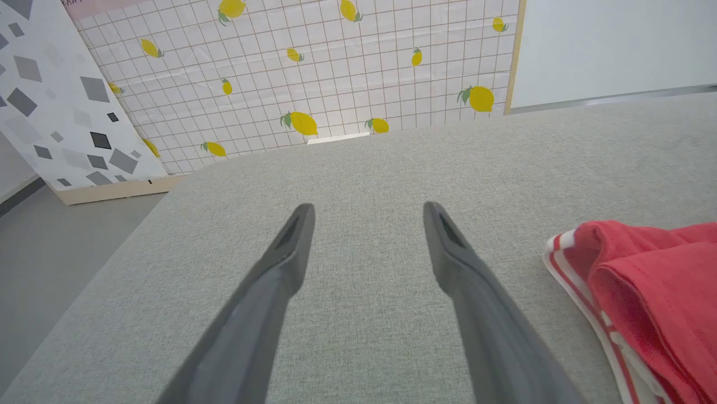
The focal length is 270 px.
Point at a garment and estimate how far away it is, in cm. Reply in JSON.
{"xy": [655, 280], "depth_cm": 13.1}
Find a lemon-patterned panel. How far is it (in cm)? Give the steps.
Pixel: (336, 68)
Edge pixels: (118, 86), (507, 86)
Apparent span = 507 - 118 = 389 px
True span ≈ 125.4 cm
Depth = focal length × true span / apparent span = 270 × 125.4 / 389 = 87.0 cm
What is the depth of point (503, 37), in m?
0.783
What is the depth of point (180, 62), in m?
0.813
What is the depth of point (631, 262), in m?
0.140
